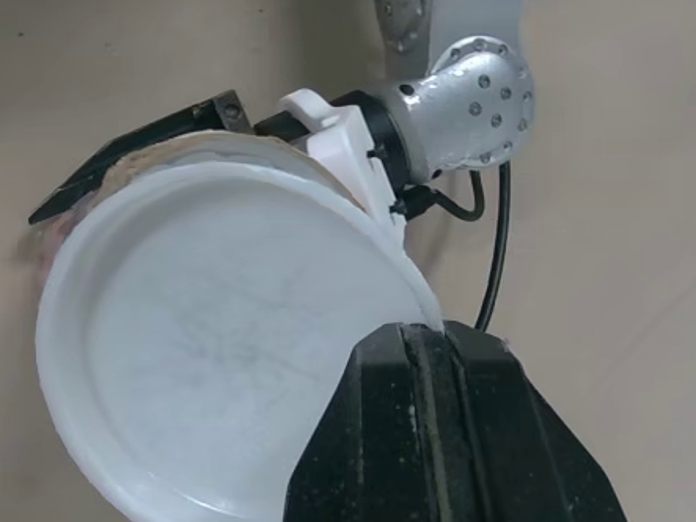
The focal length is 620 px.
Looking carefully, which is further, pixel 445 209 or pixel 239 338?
pixel 445 209

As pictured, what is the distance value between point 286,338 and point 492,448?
0.177 feet

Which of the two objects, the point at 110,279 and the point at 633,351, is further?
the point at 633,351

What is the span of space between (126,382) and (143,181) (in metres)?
0.037

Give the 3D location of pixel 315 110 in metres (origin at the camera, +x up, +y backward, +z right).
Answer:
(0.055, -0.229, -0.012)

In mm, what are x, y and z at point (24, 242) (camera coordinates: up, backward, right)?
(7, -236, -122)

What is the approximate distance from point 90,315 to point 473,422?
69 mm

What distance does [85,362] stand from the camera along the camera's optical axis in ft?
0.350

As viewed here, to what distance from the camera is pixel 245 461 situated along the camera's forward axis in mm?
113

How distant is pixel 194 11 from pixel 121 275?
0.198 meters

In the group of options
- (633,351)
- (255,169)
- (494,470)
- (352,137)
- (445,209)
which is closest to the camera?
(494,470)

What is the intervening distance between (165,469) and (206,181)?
0.053 meters

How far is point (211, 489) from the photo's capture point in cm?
11.2

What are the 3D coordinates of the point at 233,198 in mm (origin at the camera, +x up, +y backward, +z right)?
(10, -100, -18)

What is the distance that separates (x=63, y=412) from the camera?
0.339 feet

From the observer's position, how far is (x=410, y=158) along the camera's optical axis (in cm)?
25.4

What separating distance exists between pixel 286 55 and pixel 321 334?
215mm

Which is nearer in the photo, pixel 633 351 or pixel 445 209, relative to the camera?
pixel 445 209

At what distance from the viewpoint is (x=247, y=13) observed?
0.282m

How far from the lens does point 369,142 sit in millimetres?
237

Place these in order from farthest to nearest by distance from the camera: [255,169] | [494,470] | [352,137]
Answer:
1. [352,137]
2. [255,169]
3. [494,470]

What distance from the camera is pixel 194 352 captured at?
0.360ft

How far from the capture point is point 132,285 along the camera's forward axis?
105 mm
